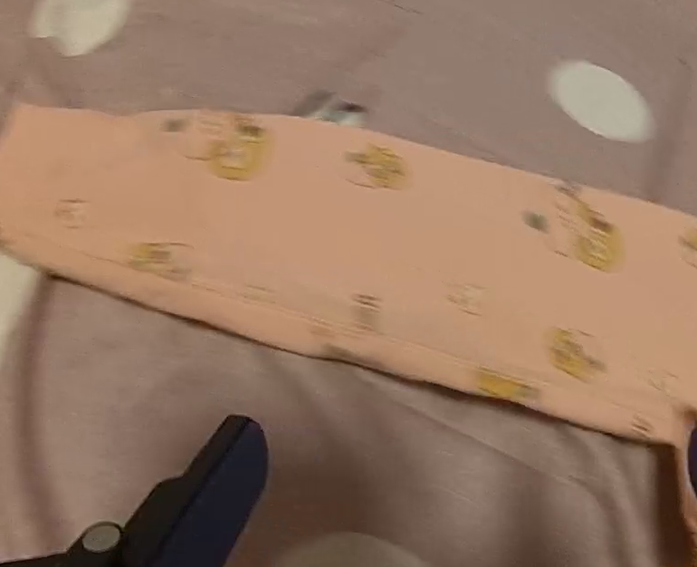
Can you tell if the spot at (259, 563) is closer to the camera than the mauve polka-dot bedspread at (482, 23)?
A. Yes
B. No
A. Yes
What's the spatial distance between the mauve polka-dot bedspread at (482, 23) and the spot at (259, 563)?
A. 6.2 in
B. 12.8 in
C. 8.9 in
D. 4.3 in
B. 12.8 in
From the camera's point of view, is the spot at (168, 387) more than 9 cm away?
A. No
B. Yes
B. Yes
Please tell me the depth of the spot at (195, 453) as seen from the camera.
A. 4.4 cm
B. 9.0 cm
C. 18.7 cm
C. 18.7 cm
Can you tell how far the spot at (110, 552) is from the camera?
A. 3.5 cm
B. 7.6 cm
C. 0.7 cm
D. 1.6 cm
B. 7.6 cm
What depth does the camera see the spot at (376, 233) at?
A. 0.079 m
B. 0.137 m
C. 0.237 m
C. 0.237 m
